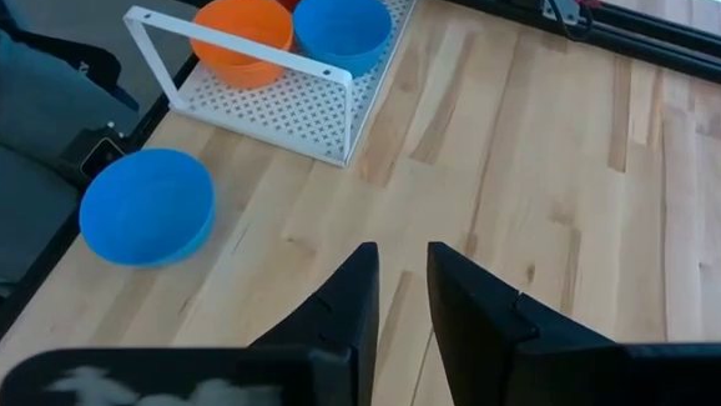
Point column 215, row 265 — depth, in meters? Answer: The estimated depth of point column 215, row 265 from the camera is 0.407 meters.
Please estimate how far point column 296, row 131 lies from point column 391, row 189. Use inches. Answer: The actual distance between point column 296, row 131 and point column 391, row 189 is close to 5.1 inches.
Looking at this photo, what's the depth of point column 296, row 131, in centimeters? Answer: The camera sees point column 296, row 131 at a depth of 47.7 centimeters.
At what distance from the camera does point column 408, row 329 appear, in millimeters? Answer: Measured from the camera, point column 408, row 329 is 391 millimeters away.
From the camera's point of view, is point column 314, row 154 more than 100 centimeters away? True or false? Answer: False
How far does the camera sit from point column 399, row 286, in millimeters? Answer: Measured from the camera, point column 399, row 286 is 408 millimeters away.
